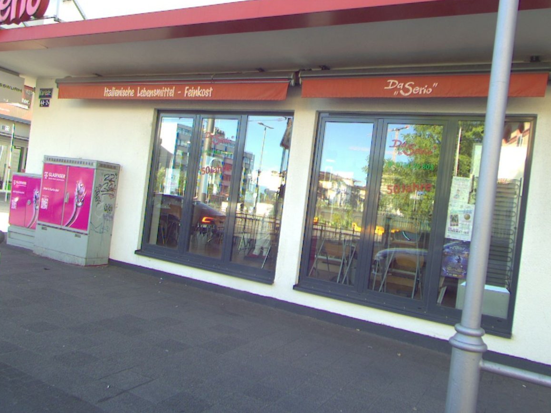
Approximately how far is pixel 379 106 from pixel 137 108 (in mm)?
4284

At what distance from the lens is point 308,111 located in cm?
648

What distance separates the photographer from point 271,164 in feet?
55.4

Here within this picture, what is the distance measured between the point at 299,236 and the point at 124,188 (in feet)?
11.3

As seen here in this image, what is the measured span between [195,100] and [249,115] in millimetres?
817

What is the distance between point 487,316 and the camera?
534 centimetres

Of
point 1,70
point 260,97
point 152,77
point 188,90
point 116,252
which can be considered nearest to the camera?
point 260,97

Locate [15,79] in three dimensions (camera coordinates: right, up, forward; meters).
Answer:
(-5.18, 2.44, 9.29)

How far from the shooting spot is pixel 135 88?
300 inches

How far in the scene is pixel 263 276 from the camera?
22.1 feet

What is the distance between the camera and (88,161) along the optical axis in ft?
28.3

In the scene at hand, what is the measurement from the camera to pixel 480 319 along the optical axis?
211 inches

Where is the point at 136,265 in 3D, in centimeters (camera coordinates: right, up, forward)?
(-235, -96, 787)

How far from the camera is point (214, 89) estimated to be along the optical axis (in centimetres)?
681

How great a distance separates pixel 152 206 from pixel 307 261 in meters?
3.01

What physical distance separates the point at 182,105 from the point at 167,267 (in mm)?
2541

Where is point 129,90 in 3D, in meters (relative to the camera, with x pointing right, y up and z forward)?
(-2.39, 1.82, 7.63)

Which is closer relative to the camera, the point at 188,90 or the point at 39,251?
the point at 188,90

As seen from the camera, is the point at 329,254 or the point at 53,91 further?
the point at 53,91

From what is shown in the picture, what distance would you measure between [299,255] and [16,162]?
2577 centimetres

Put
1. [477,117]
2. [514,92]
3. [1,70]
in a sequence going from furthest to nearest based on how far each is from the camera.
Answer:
[1,70] → [477,117] → [514,92]

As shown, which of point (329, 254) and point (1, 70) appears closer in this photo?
point (329, 254)

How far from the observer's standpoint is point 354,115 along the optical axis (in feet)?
20.5
